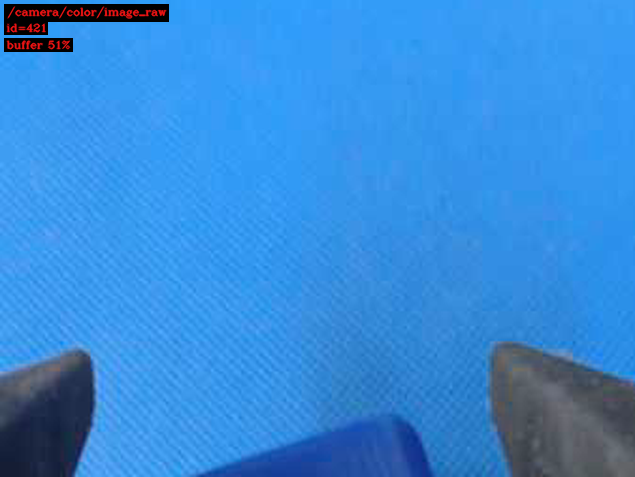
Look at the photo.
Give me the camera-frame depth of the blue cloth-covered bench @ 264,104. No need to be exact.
about 23 cm
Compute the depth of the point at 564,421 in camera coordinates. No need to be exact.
about 13 cm
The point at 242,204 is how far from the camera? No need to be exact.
about 22 cm
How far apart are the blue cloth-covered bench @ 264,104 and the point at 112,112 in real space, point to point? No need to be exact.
about 3 cm
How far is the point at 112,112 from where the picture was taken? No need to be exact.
about 23 cm
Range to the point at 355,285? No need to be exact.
about 22 cm
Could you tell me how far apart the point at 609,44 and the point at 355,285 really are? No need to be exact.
about 7 cm
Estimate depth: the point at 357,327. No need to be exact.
about 21 cm
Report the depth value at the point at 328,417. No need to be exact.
about 21 cm
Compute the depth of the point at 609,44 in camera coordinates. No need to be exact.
about 23 cm
